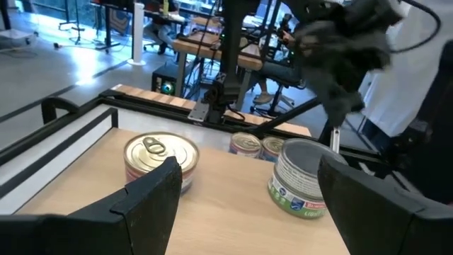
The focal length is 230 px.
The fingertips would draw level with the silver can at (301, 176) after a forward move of 12.8 cm.
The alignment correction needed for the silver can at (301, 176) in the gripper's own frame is 7.1 cm to the right and 8.2 cm down.
